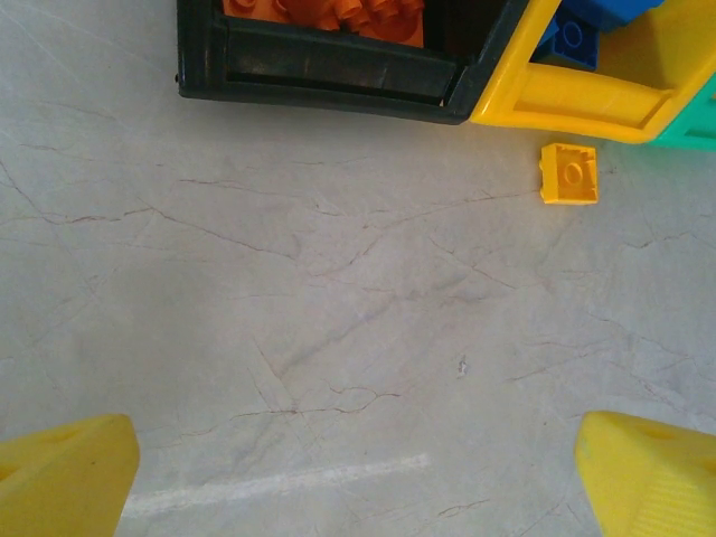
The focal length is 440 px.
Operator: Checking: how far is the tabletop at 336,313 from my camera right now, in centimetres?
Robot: 20 cm
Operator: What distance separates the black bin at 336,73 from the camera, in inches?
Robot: 6 in
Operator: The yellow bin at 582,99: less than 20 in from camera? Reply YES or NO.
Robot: YES
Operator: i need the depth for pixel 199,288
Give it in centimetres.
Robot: 18 cm
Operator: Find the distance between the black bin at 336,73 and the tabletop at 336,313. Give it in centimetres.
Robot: 10 cm
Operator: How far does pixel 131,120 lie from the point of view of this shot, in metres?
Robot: 0.17 m
